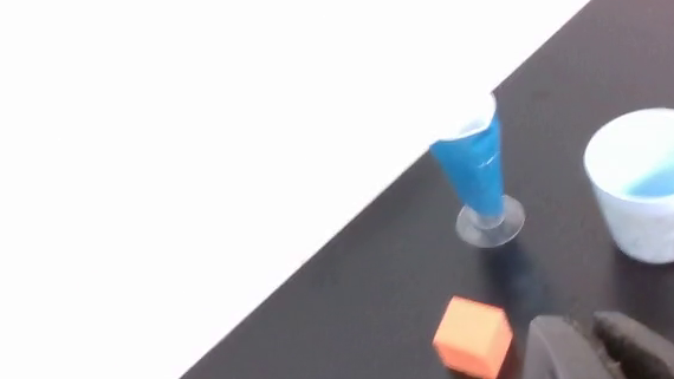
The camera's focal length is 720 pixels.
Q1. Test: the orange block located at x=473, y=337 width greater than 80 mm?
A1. No

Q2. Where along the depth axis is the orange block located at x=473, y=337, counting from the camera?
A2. 0.483 m

